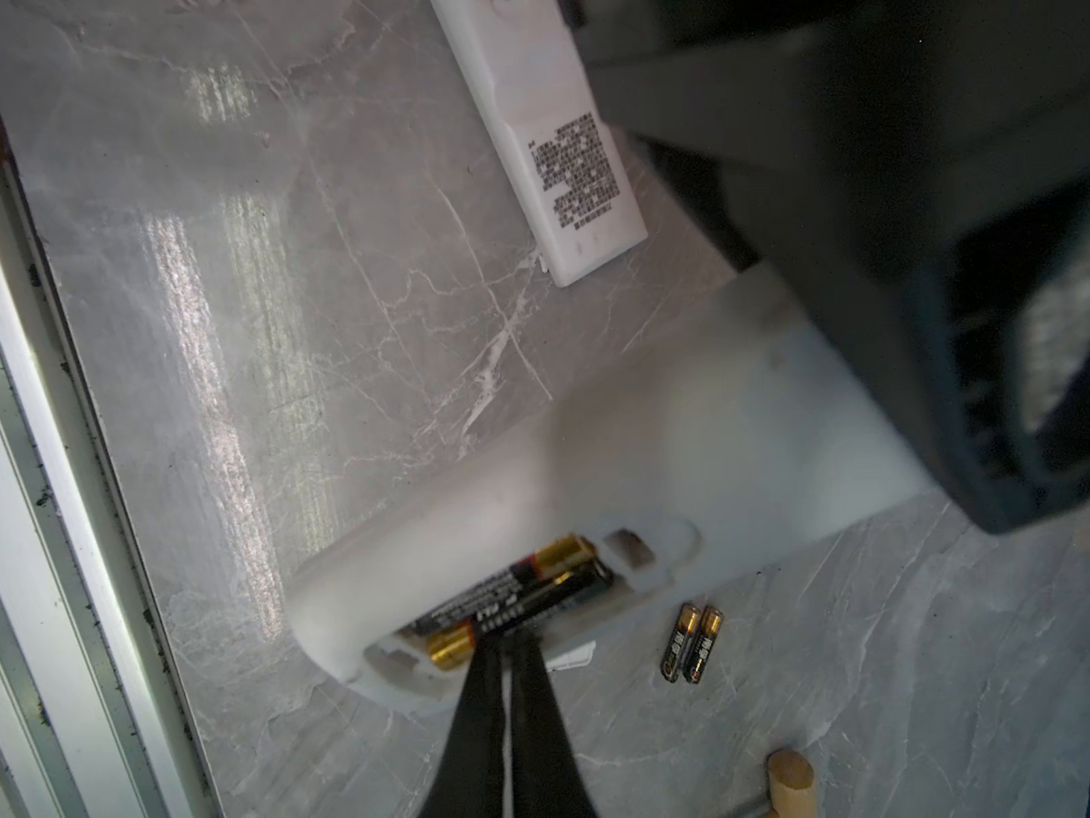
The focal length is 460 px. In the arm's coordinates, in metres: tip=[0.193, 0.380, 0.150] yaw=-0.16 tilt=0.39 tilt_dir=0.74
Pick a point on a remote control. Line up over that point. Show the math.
Remote control: at (691, 438)
Where the gripper would land: (439, 460)
Error right in the picture: about 0.020 m
Error up in the picture: about 0.049 m
Picture right, in the arm's axes = (cos(yaw), sin(yaw)) = (cos(-0.16), sin(-0.16)) = (0.987, -0.159)
Picture up, in the arm's axes = (-sin(yaw), cos(yaw)) = (0.159, 0.987)
Move = error right * picture right + error up * picture up = 0.020 * (0.987, -0.159) + 0.049 * (0.159, 0.987) = (0.028, 0.045) m
Goal = tip + move = (0.193, 0.380) + (0.028, 0.045) = (0.221, 0.425) m
Distance to move = sqrt(0.028^2 + 0.045^2) = 0.053 m
Lined up to begin with (within 0.02 m)? 0.053 >= 0.02, so no
